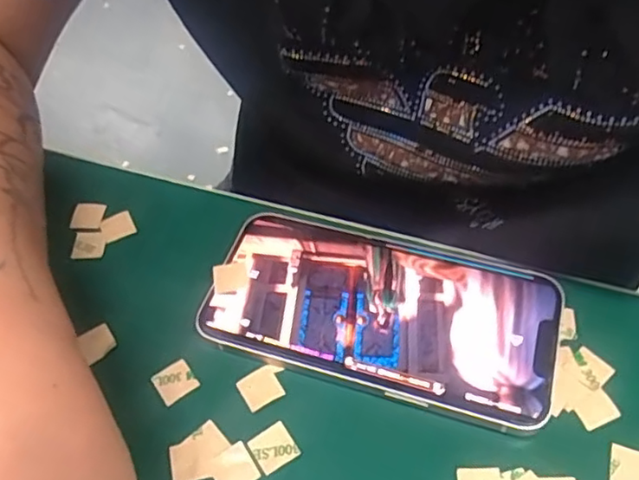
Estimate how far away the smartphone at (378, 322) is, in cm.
25.4
